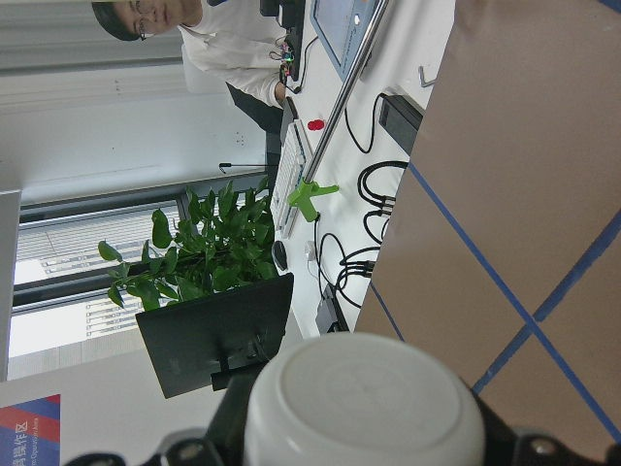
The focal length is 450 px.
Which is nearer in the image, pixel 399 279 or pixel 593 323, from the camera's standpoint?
pixel 593 323

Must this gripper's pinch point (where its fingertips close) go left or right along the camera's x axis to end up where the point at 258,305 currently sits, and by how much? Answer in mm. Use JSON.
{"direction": "left", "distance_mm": 127}

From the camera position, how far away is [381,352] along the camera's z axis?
0.127 metres

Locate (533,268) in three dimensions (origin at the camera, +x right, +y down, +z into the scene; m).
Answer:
(0.195, 0.031, 0.398)

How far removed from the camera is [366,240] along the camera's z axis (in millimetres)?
899

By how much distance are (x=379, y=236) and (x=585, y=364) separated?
0.423 m

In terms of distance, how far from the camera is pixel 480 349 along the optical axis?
1.610 feet

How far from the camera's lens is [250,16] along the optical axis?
134.8 centimetres

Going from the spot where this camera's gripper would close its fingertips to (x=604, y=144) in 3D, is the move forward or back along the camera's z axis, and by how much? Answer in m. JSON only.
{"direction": "forward", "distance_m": 0.155}

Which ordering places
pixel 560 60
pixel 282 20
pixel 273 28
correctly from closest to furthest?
1. pixel 560 60
2. pixel 282 20
3. pixel 273 28

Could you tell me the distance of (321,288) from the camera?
47.93 inches

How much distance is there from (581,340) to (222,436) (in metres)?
0.347

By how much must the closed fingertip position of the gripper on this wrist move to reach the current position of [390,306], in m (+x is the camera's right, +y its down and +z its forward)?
(0.106, 0.053, 0.521)

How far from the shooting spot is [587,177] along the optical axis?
0.332 meters

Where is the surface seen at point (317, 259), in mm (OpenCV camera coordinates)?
(14, 71, 1205)

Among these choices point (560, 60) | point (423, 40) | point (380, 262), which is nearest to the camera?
point (560, 60)

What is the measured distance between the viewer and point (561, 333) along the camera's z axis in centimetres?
38.2

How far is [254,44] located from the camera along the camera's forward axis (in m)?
1.421

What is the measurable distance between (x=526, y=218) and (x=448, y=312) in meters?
0.178

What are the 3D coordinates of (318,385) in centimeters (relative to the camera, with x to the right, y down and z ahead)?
(0.2, 3.9, 11.5)

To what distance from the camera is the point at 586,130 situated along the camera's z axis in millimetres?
326

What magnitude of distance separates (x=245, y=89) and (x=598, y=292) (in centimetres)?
141.4

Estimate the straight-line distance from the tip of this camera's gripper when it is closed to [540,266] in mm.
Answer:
296

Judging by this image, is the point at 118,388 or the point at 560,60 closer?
the point at 560,60

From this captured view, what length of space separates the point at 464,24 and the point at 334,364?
15.74 inches

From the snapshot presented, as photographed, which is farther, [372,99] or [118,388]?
[118,388]

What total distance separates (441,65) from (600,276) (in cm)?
25.2
